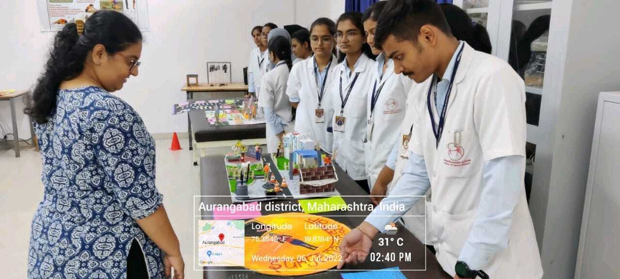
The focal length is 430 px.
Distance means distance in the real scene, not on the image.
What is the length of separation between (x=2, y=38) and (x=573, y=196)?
6.37 metres

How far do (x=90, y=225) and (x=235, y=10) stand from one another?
533 centimetres

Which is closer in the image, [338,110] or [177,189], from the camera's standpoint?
[338,110]

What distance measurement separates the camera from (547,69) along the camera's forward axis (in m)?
1.53

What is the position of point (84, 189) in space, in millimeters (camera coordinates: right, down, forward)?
(-596, 131, 1135)

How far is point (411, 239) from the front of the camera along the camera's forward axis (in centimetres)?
135

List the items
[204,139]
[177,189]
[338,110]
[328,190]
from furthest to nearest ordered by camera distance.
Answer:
[177,189]
[204,139]
[338,110]
[328,190]

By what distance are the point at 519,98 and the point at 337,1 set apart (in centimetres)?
455

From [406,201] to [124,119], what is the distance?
84 centimetres

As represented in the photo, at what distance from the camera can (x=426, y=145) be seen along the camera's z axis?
1.24m

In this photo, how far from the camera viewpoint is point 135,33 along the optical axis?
1196 mm

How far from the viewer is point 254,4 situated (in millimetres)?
6109

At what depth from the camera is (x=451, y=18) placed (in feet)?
4.73

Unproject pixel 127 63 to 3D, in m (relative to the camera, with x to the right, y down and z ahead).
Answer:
(-0.52, -0.21, 1.22)

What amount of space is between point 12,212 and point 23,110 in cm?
284

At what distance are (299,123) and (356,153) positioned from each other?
62cm

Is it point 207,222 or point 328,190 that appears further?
point 328,190

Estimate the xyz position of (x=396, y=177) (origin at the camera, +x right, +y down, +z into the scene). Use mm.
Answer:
(336, 148, 1673)

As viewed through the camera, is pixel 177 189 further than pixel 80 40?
Yes

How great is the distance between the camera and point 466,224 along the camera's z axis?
3.73ft

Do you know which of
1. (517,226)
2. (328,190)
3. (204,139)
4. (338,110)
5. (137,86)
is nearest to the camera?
(517,226)

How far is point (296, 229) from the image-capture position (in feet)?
4.63

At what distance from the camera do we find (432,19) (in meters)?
1.11
